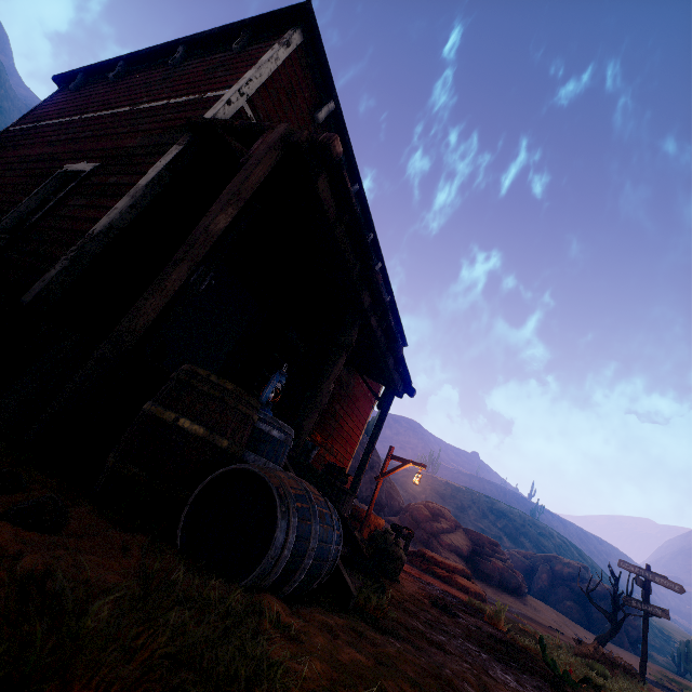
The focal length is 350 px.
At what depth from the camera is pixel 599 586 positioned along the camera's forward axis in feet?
106

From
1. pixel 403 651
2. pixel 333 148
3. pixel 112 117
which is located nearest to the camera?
pixel 403 651

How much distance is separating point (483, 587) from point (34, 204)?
2568cm

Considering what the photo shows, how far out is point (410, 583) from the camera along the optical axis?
702 cm

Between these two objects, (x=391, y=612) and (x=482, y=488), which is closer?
(x=391, y=612)

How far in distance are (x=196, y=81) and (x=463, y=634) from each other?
30.1 ft

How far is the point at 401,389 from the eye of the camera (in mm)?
8172

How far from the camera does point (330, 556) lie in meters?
2.16

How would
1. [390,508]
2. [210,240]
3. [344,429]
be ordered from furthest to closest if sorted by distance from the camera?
[390,508] → [344,429] → [210,240]

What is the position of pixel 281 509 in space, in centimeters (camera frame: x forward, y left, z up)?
(176, 33, -83)

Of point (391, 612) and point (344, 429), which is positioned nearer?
point (391, 612)

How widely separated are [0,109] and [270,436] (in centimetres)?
9948

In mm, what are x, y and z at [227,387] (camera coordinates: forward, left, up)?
(2211, 757, -266)

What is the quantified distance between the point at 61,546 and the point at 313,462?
8.59m

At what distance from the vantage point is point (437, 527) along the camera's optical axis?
82.4 ft

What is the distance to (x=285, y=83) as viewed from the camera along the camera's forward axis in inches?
228

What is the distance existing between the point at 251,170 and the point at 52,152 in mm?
5579

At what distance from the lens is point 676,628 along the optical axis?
2441 inches

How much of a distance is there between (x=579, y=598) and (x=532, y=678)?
40.0 meters

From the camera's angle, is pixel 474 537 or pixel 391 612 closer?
pixel 391 612

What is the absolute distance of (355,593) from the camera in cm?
262

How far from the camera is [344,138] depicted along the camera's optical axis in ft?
23.9

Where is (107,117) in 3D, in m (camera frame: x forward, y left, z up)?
(6.40, 4.41, 4.23)
